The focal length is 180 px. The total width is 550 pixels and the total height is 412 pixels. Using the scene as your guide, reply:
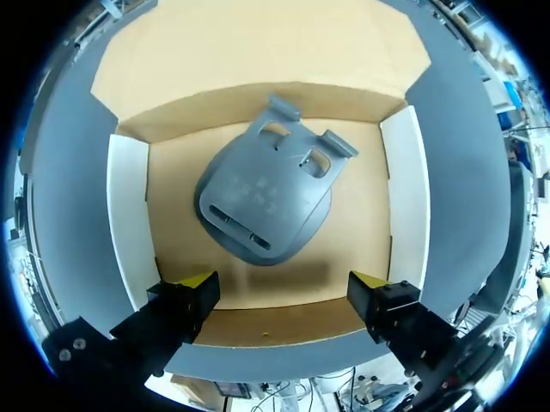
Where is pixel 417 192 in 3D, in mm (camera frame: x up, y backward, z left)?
(14, -103, -96)

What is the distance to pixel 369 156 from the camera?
0.412ft

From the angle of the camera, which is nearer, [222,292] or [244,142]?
[244,142]

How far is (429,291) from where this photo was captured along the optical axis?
14.2cm

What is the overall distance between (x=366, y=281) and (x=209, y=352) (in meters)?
0.168

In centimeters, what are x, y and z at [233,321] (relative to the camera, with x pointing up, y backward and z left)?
(-9.0, -12.5, 4.1)

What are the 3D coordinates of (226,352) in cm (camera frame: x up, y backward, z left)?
(-14.0, -13.4, 5.6)

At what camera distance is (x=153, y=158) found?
0.407 feet

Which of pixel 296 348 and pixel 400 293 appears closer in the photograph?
pixel 400 293

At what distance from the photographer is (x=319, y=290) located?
0.135m

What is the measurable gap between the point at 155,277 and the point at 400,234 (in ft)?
0.710

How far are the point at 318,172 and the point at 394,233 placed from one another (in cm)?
8.3

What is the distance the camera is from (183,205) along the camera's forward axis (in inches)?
5.02

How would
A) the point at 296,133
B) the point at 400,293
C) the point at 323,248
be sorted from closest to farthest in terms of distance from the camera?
1. the point at 400,293
2. the point at 296,133
3. the point at 323,248

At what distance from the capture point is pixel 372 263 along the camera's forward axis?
5.29 inches

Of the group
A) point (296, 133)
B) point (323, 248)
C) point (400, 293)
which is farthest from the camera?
point (323, 248)

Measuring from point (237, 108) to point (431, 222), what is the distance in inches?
7.77

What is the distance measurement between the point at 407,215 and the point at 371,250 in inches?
1.62

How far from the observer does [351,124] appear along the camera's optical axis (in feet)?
0.411

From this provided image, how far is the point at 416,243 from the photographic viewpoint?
0.108 m

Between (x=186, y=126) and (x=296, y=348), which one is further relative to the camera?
(x=296, y=348)

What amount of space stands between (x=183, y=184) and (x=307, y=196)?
95mm

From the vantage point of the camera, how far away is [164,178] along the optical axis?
12.5 centimetres
